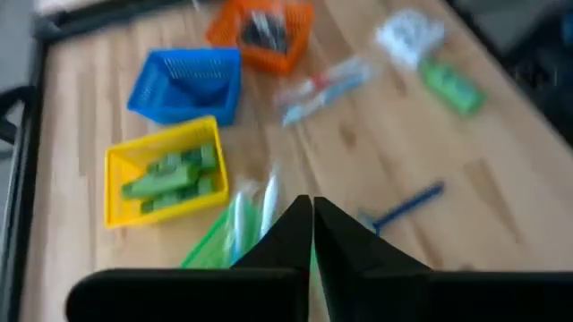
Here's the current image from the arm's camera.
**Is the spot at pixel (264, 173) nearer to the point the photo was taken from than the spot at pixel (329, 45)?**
yes

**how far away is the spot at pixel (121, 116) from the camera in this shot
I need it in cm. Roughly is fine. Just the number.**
46

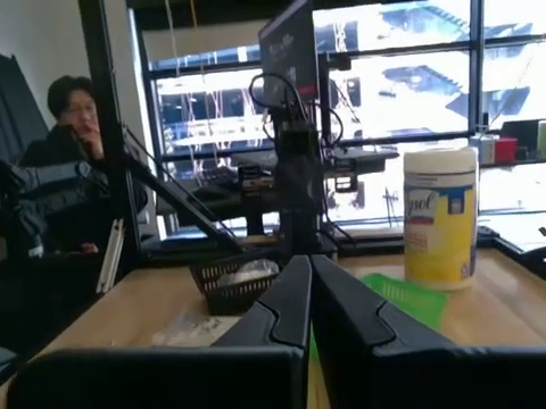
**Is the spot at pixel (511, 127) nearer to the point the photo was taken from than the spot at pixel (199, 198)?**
no

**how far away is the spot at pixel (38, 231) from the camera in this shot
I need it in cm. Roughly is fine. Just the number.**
81

